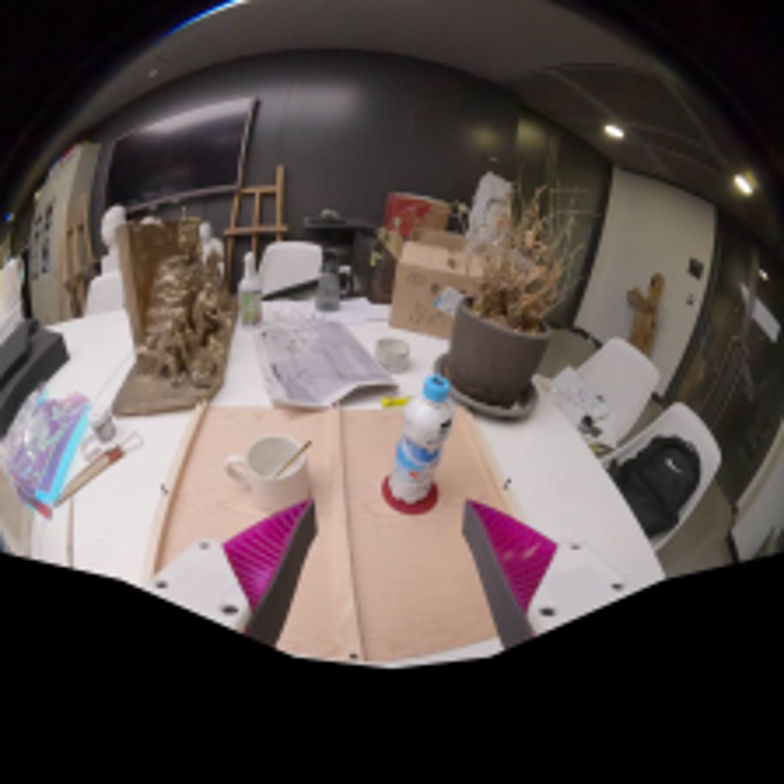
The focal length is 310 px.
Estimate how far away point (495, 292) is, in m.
0.607
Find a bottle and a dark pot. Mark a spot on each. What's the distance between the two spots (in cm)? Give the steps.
Bottle: pixel (428, 418), depth ≈ 35.8 cm
Dark pot: pixel (491, 362), depth ≈ 60.4 cm
Difference across the image ≈ 18.3 cm
Depth difference = 60.4 − 35.8 = 24.6 cm
Straight-line distance = √(difference across the image² + depth difference²) = √(18.3² + 24.6²) = 30.7 cm
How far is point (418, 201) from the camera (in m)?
1.797
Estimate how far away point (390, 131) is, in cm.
176.8
